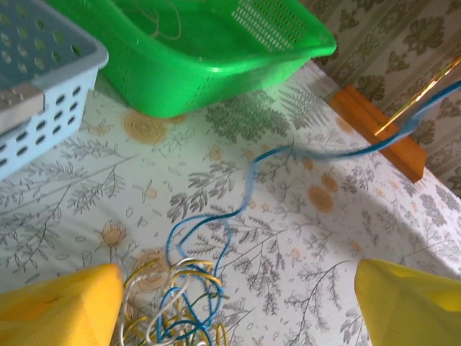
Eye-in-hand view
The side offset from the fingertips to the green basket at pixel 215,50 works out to 1.2 inches to the left.
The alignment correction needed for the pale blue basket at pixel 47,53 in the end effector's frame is 5.5 inches to the left and 2.4 inches up.
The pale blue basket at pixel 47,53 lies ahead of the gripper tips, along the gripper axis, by 6.1 inches.
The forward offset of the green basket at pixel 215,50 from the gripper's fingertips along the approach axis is 15.8 inches.
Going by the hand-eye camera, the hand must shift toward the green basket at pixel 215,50 up.
